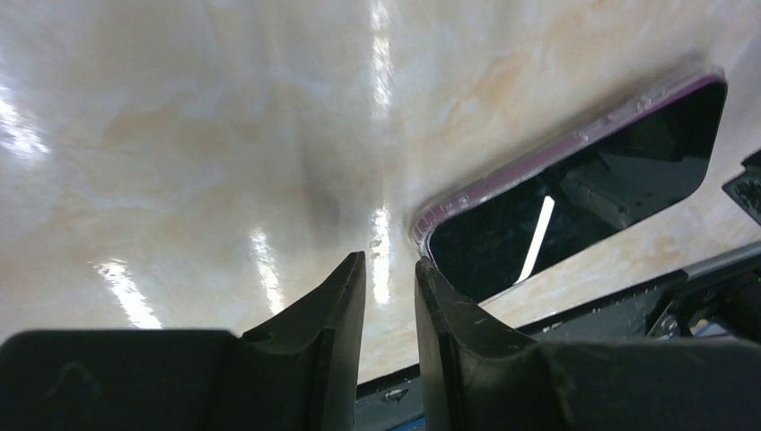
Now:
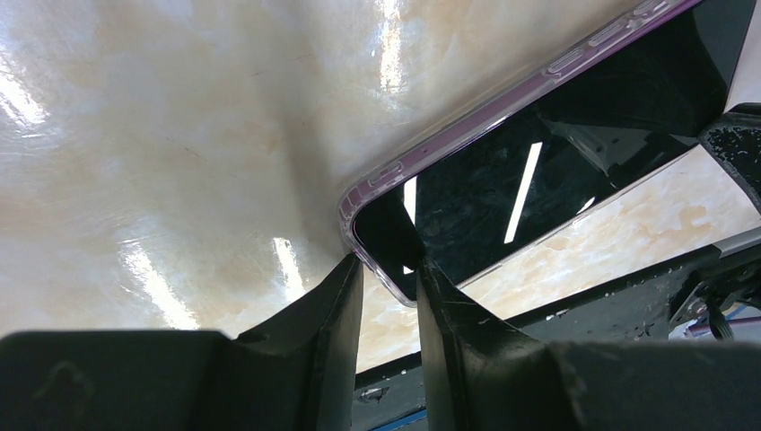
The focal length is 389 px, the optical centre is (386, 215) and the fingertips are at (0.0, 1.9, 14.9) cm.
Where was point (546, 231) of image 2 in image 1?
[564, 258]
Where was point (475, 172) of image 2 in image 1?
[520, 205]
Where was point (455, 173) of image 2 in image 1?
[505, 205]
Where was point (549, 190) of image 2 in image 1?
[571, 225]
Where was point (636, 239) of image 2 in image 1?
[619, 262]
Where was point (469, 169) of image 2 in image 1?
[516, 202]
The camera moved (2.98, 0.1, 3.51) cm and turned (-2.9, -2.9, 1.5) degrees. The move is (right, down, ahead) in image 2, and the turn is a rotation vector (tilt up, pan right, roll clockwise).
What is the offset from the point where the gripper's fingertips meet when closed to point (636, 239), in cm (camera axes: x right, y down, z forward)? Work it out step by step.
Match in image 1: (619, 262)
Lens distortion: small, but the parallax is too slight for a reliable depth
Estimated depth ≈ 22.6 cm
Right of the camera ≈ 14.7 cm
Down from the camera ≈ 1.4 cm
Offset = (right, down, depth) - fingertips = (14.7, 1.4, 22.6) - (0.0, 1.9, 14.9) = (14.7, -0.5, 7.7) cm
Is that point where the fingertips would close? no
